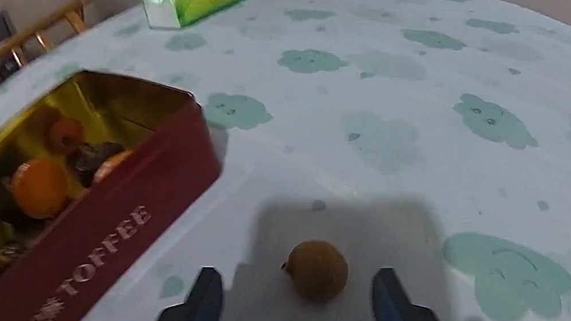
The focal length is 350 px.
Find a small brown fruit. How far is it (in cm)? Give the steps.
Location: (317, 271)
Opposite edges: (292, 285), (342, 256)
Apparent span = √((342 - 292)² + (285 - 256)²) = 58 px
Real span ≈ 2.3 cm
Distance from the camera = focal length · real span / apparent span = 350 · 2.3 / 58 = 13.9 cm
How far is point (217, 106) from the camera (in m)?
0.261
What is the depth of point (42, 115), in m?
0.237
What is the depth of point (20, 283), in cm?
11.0
